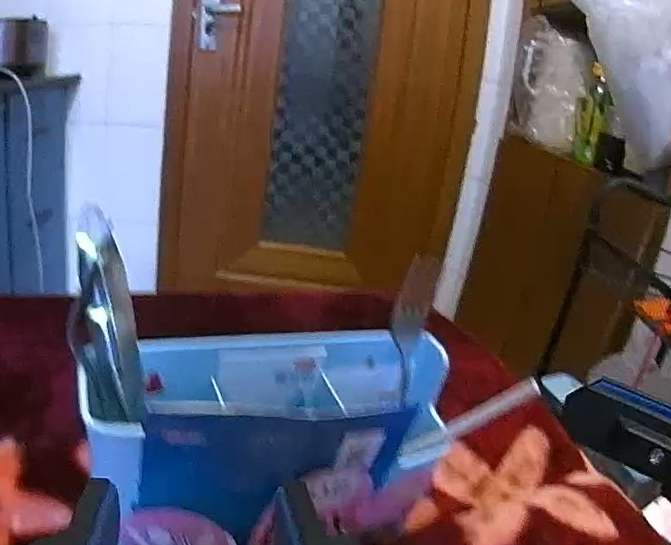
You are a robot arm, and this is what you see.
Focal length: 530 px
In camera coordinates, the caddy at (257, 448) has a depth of 0.7 feet.
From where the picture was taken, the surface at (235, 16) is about 4.3 feet away.
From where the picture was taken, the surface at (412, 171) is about 5.1 feet away.
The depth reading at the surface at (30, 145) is 3.7 feet.
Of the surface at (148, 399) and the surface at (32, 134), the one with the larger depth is the surface at (32, 134).
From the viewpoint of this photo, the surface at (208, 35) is 4.4 feet away.
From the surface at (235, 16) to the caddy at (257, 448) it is 4.5 feet.
